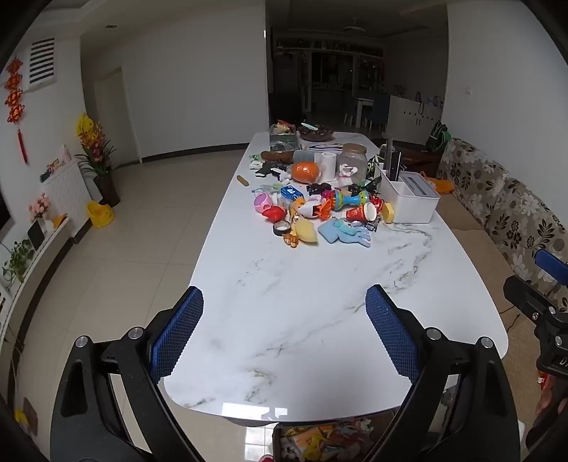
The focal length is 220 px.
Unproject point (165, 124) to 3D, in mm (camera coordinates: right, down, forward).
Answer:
(-1964, -1739, 2871)

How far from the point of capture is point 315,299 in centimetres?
44.1

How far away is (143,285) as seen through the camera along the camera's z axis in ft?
4.295

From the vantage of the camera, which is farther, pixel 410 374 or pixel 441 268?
pixel 441 268

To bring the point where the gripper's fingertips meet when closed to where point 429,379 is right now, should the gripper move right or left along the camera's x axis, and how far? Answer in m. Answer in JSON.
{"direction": "right", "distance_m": 0.047}

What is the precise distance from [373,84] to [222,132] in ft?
16.707

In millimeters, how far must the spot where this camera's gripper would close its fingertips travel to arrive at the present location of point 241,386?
295

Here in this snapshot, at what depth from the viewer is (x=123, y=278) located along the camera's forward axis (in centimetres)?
134.3

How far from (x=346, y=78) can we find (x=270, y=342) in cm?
703.9

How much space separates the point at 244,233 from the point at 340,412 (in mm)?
500

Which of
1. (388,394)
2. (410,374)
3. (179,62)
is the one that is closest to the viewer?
(410,374)

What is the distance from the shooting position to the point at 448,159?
1514mm

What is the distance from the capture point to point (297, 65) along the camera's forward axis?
13.238 feet

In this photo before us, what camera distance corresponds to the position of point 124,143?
9.598ft

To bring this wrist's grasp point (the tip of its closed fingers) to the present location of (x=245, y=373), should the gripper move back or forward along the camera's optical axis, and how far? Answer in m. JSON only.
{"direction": "forward", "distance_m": 0.189}

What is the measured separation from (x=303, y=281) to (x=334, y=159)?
525 mm

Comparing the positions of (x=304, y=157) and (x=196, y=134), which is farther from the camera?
(x=196, y=134)

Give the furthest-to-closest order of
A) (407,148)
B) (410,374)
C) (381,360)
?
(407,148) > (381,360) > (410,374)

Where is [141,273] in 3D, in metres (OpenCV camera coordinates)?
(-1.111, 0.321, 1.392)

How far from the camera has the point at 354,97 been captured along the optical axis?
4461 mm

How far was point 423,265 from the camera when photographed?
19.49 inches

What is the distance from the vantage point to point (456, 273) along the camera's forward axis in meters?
0.462

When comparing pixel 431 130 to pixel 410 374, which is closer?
pixel 410 374

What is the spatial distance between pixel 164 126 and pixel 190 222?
7.359ft

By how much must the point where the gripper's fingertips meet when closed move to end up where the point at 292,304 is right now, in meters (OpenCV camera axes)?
(0.013, 0.115, 0.302)

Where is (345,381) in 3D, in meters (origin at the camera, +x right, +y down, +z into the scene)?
(0.103, 0.257, 0.303)

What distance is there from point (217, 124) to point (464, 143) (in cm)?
323.8
